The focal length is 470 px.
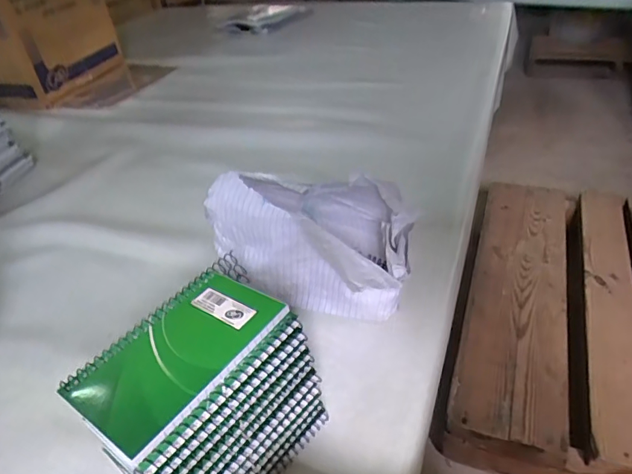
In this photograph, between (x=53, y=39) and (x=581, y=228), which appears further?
(x=581, y=228)

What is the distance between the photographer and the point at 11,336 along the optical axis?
485mm

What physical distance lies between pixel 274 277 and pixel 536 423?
84.5 centimetres

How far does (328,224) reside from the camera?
0.528 m

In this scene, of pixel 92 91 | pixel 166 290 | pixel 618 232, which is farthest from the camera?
pixel 618 232

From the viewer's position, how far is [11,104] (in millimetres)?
999

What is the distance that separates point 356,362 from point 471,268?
1.100m

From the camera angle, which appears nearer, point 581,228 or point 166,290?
point 166,290

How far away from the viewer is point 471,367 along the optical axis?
3.705 feet

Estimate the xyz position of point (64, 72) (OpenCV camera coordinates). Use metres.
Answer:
(-0.561, -0.366, 1.045)

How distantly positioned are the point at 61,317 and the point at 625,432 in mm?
1061

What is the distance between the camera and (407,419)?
0.369m

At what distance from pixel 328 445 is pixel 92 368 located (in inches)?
7.10

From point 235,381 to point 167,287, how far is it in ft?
0.861

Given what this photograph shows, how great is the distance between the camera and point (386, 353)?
0.416m

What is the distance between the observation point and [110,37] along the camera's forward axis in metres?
1.140

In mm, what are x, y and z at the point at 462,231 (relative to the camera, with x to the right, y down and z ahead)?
(172, -7, 550)

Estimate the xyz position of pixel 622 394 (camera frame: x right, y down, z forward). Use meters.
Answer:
(0.668, 0.343, 1.022)

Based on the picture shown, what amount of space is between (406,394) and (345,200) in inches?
8.25

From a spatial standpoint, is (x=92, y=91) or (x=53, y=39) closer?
(x=53, y=39)

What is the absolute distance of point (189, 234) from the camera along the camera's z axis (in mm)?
585

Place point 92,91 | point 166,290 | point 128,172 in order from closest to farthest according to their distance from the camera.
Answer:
point 166,290 → point 128,172 → point 92,91

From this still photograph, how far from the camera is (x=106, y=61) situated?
45.85 inches
